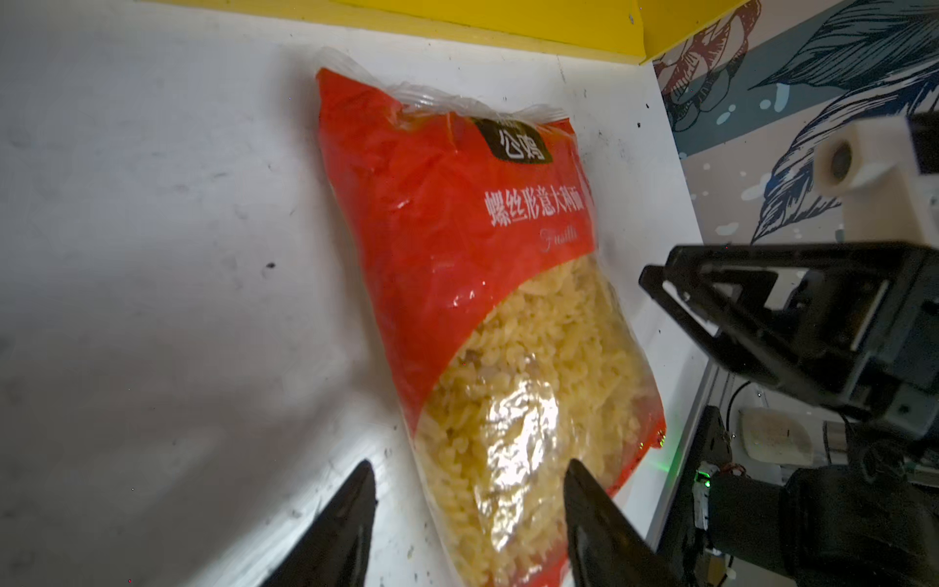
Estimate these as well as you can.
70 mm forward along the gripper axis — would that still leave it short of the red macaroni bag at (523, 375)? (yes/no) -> no
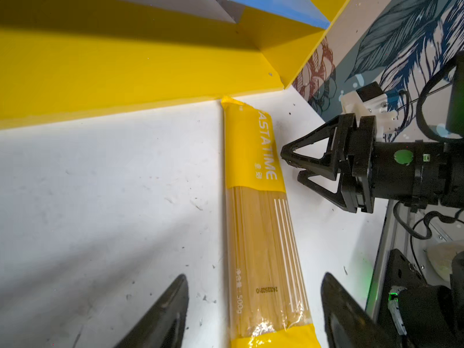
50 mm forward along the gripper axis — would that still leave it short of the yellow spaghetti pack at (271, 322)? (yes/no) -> no
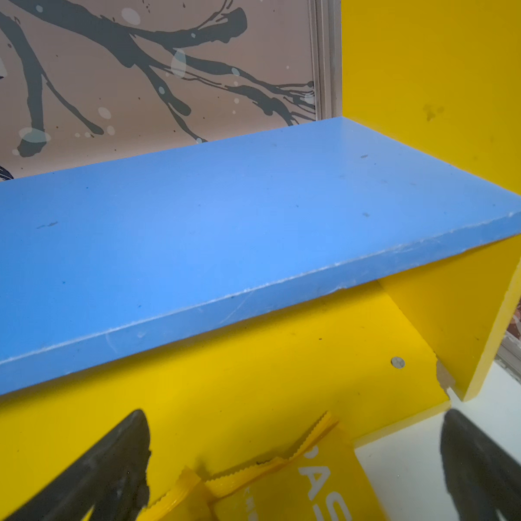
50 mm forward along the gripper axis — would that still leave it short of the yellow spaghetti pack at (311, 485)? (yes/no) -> no
